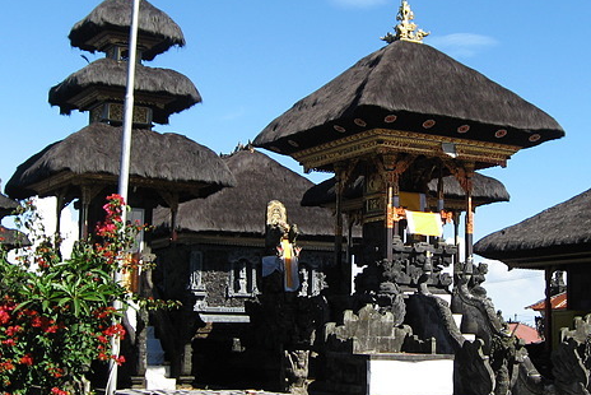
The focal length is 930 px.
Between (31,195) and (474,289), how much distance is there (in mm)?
11292

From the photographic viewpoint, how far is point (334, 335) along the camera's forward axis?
14894 mm

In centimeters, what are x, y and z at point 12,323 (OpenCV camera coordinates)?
(-365, 162, 1235)

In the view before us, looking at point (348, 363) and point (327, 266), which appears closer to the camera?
point (348, 363)

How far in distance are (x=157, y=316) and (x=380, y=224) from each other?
18.2 ft

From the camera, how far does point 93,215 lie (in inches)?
870

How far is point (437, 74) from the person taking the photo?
21.4 meters

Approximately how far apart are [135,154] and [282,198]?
10144 mm

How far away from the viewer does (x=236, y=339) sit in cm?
1980

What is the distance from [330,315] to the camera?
19.9m

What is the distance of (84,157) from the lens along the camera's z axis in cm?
2000

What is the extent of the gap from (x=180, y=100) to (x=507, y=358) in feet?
37.2

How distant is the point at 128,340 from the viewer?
1769 cm

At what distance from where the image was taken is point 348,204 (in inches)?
963

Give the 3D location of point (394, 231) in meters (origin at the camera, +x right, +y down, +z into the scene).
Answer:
(2.18, 0.74, 20.48)

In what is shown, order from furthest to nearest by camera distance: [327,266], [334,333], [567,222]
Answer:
1. [567,222]
2. [327,266]
3. [334,333]

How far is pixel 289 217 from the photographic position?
29.8m

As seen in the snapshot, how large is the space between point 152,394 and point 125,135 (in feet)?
19.7

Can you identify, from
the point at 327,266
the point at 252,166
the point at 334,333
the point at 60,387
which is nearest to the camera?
the point at 60,387

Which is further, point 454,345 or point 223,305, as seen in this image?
point 223,305

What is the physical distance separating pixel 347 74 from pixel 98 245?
11381 mm

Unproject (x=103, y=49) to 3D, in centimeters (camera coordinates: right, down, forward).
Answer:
(-464, -361, 2318)

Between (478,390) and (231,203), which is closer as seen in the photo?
(478,390)
